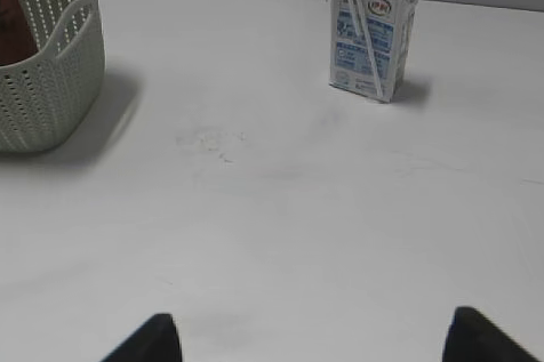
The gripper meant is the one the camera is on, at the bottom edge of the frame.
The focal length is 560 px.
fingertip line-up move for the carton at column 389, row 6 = 69 millimeters right, then 56 millimeters up
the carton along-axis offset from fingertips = 408 millimeters
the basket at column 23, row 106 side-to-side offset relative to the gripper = 210 millimeters left
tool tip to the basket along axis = 327 millimeters
